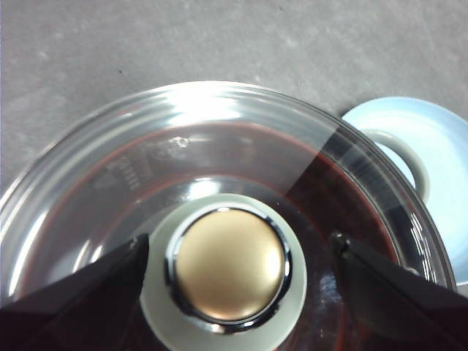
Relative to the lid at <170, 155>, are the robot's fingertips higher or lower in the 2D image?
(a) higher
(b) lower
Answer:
b
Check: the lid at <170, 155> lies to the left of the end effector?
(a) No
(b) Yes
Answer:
b
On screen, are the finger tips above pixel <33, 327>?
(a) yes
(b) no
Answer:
a
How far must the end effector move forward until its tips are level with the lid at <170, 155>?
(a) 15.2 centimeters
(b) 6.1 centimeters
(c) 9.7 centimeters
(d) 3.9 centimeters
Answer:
c
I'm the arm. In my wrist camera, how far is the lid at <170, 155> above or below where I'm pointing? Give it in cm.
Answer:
Up by 0.7 centimeters.
